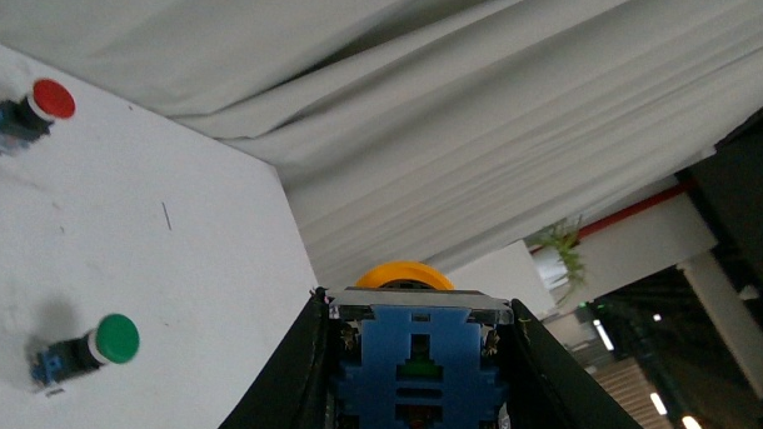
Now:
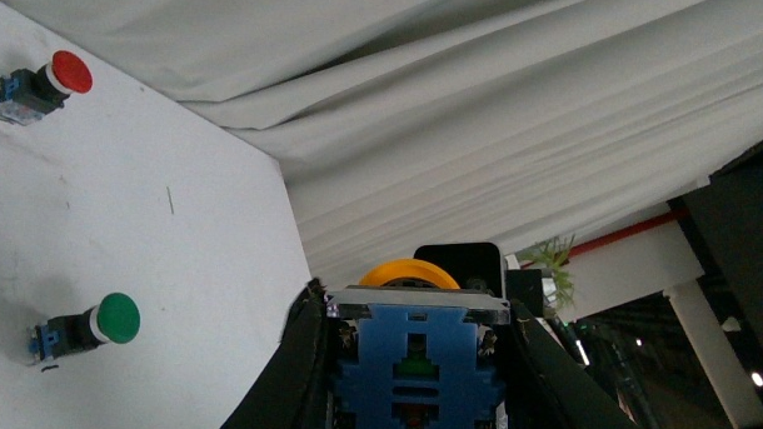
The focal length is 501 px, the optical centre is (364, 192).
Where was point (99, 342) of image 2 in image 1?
[100, 363]
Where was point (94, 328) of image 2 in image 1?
[93, 350]
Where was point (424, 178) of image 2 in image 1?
[423, 172]
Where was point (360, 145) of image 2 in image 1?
[355, 145]
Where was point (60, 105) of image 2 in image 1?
[46, 132]
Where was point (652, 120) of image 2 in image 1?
[648, 95]
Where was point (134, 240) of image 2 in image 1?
[132, 259]
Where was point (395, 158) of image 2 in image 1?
[392, 154]
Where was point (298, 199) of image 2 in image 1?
[298, 203]
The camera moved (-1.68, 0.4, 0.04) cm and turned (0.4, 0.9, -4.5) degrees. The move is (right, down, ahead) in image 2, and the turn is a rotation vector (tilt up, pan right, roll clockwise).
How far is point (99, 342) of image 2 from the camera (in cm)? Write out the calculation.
In image 1: (100, 363)
Lens distortion: small
Without the rotation = (100, 363) rotated by (-0.4, -0.9, 4.5) degrees = (76, 347)
Shift in x = 76 − 99 = -23 px
Pixels from centre = 76 − 364 = -288 px
Depth = (focal length × move right − pixels from centre × move ahead) / shift = (501 × (-1.68) − (-288) × 0.04) / (-23) = (-841.68 − (-11.52)) / (-23) = -830.16 / (-23) = 36.1 cm
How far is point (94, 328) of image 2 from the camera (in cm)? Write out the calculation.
In image 1: (93, 350)
Lens distortion: small
Without the rotation = (93, 350) rotated by (-0.4, -0.9, 4.5) degrees = (70, 333)
Shift in x = 70 − 94 = -24 px
Pixels from centre = 70 − 364 = -294 px
Depth = (focal length × move right − pixels from centre × move ahead) / shift = (501 × (-1.68) − (-294) × 0.04) / (-24) = (-841.68 − (-11.76)) / (-24) = -829.92 / (-24) = 34.6 cm
